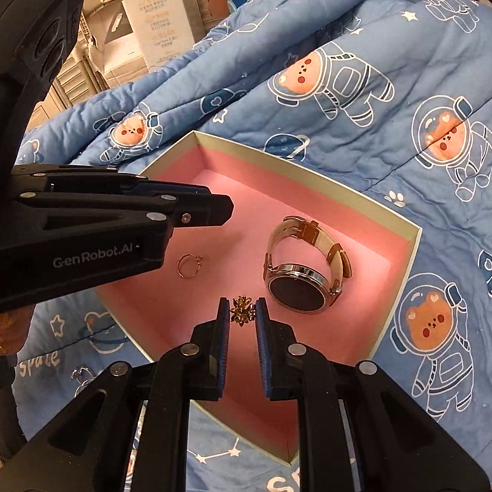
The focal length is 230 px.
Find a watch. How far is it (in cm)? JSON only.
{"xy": [299, 287], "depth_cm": 12.8}
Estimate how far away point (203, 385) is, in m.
0.066
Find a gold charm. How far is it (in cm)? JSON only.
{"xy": [242, 311], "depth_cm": 12.9}
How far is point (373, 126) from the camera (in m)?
0.163
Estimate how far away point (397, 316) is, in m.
0.130
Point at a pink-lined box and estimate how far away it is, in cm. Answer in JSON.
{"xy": [158, 306], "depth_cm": 16.3}
